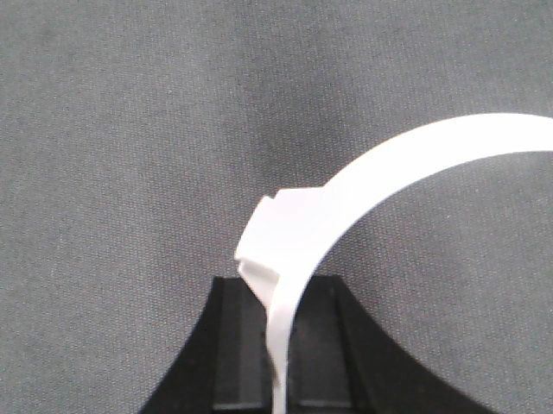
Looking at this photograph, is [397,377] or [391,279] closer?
[397,377]

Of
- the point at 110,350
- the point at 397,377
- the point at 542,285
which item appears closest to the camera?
the point at 397,377

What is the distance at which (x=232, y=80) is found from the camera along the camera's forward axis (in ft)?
0.839

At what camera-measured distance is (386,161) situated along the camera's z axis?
0.103m

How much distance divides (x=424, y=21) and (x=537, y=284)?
0.153m

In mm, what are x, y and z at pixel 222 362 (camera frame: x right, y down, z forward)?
(-10, 34, 86)

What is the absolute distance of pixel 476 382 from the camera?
0.224 meters

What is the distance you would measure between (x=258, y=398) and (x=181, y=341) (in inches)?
6.74

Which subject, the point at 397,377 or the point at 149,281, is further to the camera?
the point at 149,281

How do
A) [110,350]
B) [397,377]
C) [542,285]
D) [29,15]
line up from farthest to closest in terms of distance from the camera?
[29,15] → [110,350] → [542,285] → [397,377]

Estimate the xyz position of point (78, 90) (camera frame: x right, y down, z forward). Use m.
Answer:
(-0.122, -0.064, 0.272)

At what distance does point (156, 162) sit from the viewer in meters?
0.257

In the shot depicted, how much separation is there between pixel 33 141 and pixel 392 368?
0.875 feet

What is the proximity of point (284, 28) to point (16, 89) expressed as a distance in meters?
0.175

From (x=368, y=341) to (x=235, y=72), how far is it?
201mm

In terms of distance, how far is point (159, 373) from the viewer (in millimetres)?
240

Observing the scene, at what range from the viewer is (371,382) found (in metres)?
0.074

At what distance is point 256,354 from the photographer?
0.089m

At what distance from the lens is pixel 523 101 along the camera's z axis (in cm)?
22.8

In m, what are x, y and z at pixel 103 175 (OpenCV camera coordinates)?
(-0.102, -0.011, 0.262)

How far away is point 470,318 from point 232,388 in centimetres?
18.6

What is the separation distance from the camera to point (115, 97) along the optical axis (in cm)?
26.7
